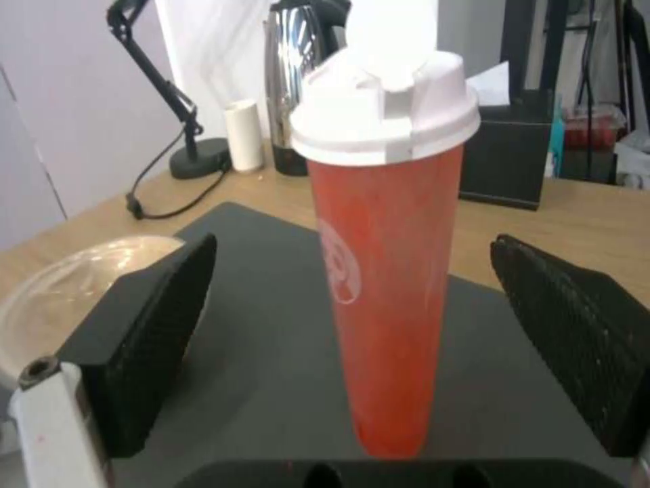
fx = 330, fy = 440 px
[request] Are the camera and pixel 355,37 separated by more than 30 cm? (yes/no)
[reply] no
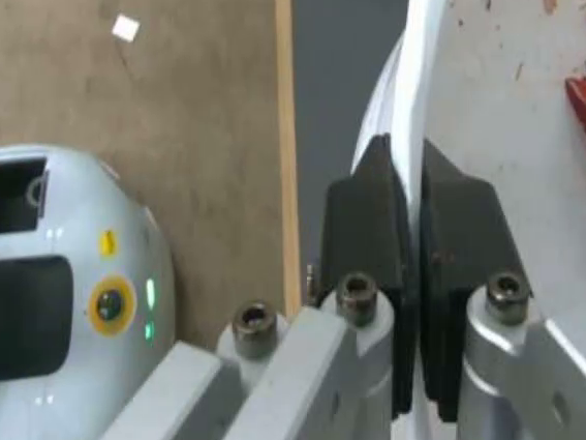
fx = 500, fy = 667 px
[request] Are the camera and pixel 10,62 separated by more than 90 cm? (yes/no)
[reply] yes
